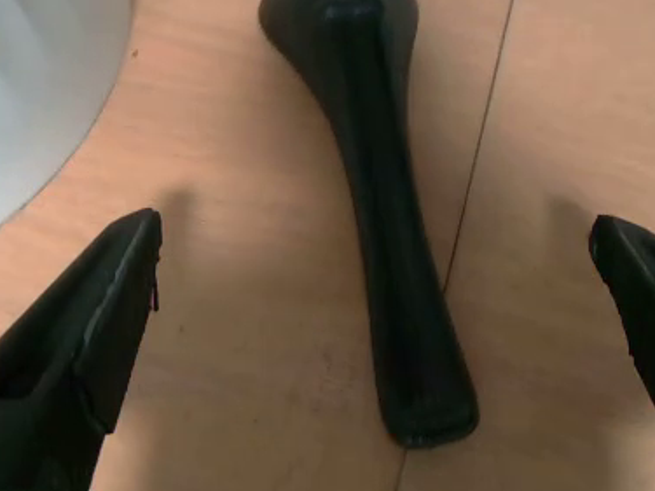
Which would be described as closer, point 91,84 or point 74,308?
point 74,308

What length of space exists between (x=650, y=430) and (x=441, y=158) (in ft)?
0.30

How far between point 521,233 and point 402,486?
7.6 cm

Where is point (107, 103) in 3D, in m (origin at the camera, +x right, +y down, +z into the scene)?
(-0.065, -0.042, 0.170)

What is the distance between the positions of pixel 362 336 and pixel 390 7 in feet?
0.31

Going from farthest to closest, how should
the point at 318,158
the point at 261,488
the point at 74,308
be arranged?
the point at 318,158, the point at 261,488, the point at 74,308

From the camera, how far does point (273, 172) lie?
166 millimetres

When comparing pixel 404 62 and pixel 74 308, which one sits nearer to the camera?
pixel 74 308

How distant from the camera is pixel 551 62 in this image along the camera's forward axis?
187 mm

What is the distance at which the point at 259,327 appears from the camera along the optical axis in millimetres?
147

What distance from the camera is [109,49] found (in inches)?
6.57

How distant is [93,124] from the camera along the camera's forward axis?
0.17 meters

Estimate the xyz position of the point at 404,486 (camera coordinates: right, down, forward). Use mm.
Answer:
(18, 56, 133)

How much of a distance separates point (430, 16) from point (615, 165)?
3.11 inches

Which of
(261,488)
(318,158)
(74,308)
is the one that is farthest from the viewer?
(318,158)

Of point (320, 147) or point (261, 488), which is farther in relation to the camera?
point (320, 147)

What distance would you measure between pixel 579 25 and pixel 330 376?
0.14 meters

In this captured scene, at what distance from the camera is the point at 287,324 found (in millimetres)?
148

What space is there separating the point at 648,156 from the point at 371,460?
12.3cm

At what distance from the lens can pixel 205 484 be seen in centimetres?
13.2

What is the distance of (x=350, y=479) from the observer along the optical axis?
0.438ft

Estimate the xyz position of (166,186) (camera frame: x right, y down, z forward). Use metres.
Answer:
(-0.045, -0.017, 0.162)

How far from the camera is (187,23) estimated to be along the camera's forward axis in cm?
18.4
